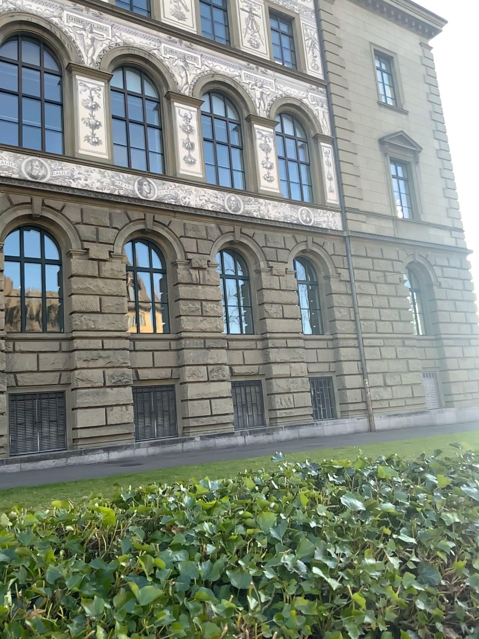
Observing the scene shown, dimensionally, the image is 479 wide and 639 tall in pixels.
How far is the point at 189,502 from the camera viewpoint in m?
1.43

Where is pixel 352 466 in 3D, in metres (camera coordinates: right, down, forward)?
(0.39, 0.53, 1.84)

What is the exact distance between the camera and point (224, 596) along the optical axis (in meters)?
1.09

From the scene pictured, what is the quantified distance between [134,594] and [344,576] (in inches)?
19.2

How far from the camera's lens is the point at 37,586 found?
1012mm

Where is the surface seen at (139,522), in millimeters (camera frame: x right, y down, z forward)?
(-248, 525, 1337)

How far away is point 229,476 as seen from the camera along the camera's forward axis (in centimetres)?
163

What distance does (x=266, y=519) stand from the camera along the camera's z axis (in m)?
1.36

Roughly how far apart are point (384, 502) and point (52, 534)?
958mm

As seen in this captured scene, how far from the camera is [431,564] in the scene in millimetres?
1418

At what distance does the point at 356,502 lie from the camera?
1.55m

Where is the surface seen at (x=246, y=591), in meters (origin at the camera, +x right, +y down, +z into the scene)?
(0.02, 0.58, 1.11)

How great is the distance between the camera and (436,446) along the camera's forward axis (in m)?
2.31

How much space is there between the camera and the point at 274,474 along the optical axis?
1.71 meters
